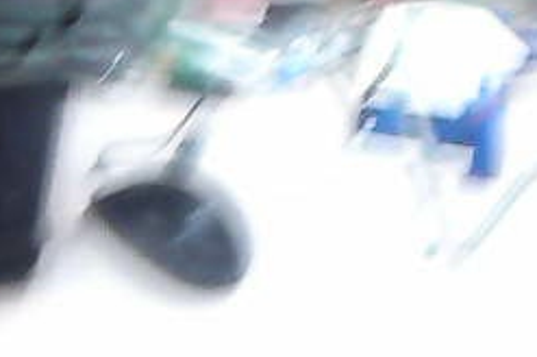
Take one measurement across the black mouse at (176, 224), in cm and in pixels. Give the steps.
Physical size ~ 4.8 cm
Edge pixels: (152, 261), (201, 189)
Size in pixels = sqrt((201 - 152)**2 + (261 - 189)**2) = 87 px
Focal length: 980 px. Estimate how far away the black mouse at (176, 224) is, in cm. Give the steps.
Depth = focal length * physical size / size in pixels = 980 * 4.8 / 87 = 54.1 cm
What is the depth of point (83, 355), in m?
0.503
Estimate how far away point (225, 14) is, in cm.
74.8
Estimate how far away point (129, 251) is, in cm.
56.7
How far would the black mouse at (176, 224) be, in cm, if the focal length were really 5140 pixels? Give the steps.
Depth = focal length * physical size / size in pixels = 5140 * 4.8 / 87 = 283.6 cm
